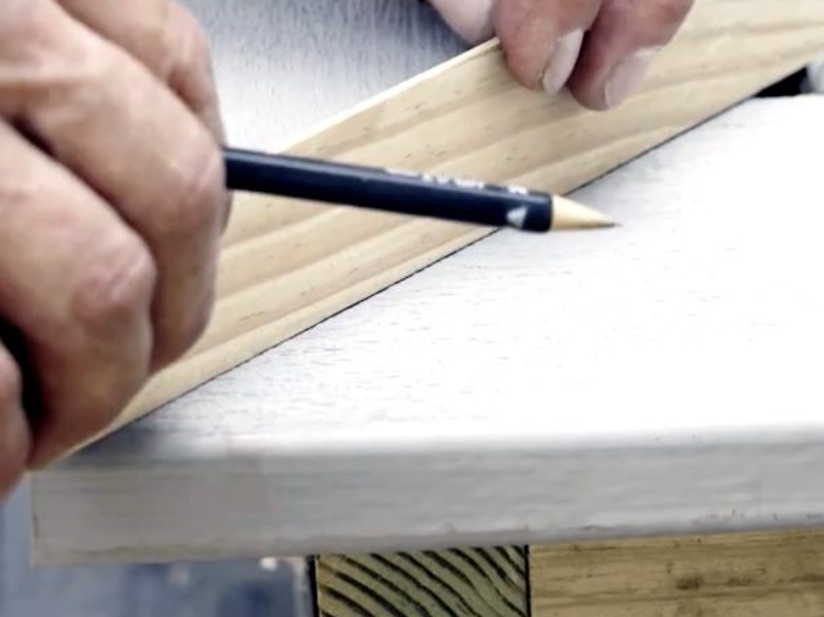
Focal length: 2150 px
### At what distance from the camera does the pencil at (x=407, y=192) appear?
around 44.0 centimetres

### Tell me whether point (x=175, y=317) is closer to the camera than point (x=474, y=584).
yes

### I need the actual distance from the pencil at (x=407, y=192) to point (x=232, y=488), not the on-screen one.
around 8.0 centimetres

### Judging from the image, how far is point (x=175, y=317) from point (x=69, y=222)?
around 3.9 centimetres

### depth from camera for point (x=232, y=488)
around 47.1 centimetres

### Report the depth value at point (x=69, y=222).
around 40.6 centimetres

